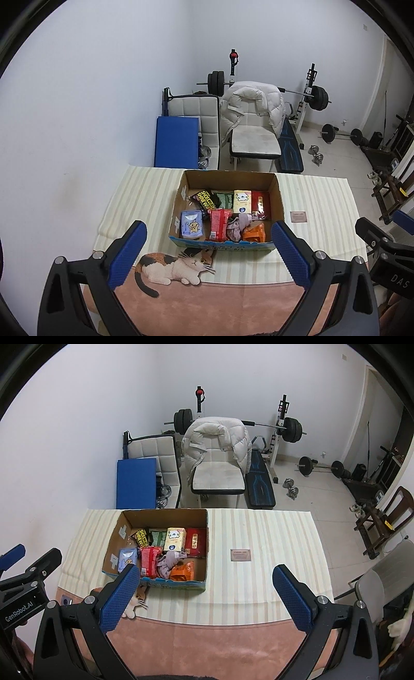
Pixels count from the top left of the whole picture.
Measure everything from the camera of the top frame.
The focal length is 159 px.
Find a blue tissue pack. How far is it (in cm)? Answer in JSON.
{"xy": [191, 224], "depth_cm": 49.8}
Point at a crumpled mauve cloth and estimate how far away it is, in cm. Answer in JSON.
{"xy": [238, 224], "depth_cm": 47.2}
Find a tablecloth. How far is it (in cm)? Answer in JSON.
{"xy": [144, 191], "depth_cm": 63.2}
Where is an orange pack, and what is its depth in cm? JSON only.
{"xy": [254, 232], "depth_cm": 44.4}
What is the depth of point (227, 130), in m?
1.409
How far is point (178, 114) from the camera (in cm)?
107.0
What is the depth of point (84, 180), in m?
0.435
